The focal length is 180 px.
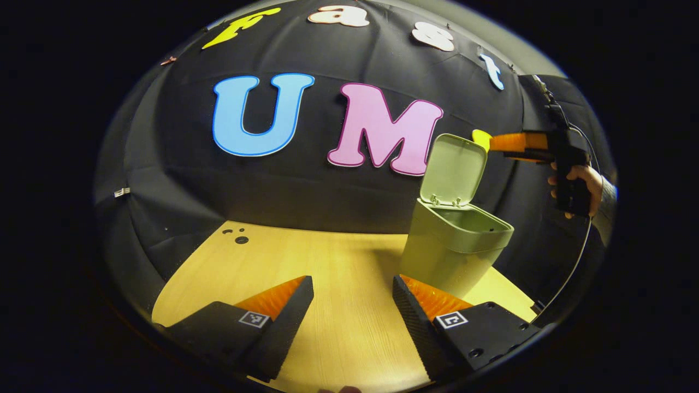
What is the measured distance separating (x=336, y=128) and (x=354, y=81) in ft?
0.586

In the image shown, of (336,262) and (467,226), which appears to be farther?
(336,262)

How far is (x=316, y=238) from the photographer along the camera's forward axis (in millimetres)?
649

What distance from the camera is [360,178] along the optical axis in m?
0.559

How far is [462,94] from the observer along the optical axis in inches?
17.58

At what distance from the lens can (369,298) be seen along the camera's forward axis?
1.283 ft

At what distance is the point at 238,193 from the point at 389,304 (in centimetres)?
61.0

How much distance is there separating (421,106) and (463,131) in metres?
0.208

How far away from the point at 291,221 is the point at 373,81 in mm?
606

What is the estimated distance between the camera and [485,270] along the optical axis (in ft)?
1.001

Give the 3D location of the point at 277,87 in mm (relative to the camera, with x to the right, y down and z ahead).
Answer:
(-210, -373, 362)

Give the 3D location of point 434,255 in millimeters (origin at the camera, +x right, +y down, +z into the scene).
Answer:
(168, 120, 307)

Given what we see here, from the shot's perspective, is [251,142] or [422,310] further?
[251,142]

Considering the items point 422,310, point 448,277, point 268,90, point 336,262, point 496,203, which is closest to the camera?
point 422,310

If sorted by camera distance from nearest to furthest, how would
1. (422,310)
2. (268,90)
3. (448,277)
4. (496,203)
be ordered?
(422,310) < (448,277) < (268,90) < (496,203)

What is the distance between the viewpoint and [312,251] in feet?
1.863

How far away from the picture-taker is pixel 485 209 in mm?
721

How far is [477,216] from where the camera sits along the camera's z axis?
1.287 ft

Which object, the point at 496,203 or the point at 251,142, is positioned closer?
the point at 251,142

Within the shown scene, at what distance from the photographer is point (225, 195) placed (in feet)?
1.679

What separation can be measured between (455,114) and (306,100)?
1.713 feet

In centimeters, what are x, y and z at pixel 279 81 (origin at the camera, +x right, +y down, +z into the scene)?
(-20.2, -39.1, 35.4)

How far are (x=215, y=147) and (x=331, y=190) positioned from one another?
0.431 metres
